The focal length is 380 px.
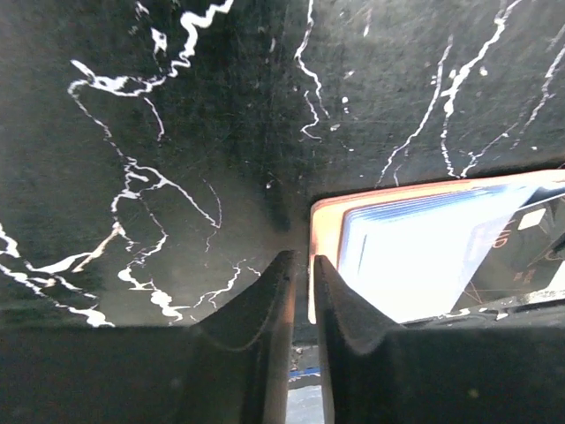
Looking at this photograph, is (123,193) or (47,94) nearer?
(47,94)

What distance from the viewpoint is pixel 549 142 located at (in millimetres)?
124

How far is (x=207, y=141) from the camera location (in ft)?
0.342

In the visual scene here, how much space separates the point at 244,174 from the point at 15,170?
0.060 m

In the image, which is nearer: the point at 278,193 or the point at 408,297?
the point at 278,193

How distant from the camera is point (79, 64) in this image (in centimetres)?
8.3

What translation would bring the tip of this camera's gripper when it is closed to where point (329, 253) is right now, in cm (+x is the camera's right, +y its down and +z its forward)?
(1.1, -0.3, 0.2)

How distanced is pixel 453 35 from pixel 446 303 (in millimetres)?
146

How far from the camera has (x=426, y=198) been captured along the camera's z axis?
133 millimetres

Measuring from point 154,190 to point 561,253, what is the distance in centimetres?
17.3

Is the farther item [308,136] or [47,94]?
[308,136]

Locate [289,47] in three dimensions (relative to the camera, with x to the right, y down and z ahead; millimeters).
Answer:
(2, -37, 85)

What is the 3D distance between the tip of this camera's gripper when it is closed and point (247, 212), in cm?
3.2

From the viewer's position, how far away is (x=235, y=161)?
0.112 m

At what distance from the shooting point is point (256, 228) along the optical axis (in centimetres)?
14.1

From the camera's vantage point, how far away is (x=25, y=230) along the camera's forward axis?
0.406ft

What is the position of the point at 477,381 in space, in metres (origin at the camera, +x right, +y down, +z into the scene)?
(0.016, 0.014, 0.030)

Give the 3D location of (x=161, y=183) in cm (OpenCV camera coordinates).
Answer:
(-3.5, -0.8, 11.5)

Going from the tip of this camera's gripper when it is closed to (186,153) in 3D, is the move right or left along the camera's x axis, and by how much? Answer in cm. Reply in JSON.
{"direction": "left", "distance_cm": 3.4}

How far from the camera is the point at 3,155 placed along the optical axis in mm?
99

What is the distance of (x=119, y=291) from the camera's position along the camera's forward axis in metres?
0.165

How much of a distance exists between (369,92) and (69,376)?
89 millimetres

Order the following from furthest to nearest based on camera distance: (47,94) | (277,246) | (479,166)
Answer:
(277,246)
(479,166)
(47,94)

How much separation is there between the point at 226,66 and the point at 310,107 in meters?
0.024

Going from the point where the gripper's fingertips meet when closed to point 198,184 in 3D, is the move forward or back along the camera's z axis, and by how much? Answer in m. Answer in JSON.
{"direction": "back", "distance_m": 0.032}

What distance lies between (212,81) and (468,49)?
6.3 cm

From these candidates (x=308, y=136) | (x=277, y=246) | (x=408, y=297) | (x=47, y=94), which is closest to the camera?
(x=47, y=94)
